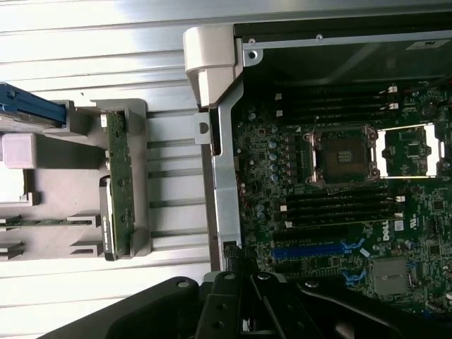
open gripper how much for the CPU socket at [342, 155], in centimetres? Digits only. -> 8.3
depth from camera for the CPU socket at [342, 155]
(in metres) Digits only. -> 0.352
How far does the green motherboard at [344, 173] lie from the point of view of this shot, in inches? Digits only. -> 13.9
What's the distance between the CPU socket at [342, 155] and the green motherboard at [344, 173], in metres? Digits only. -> 0.023
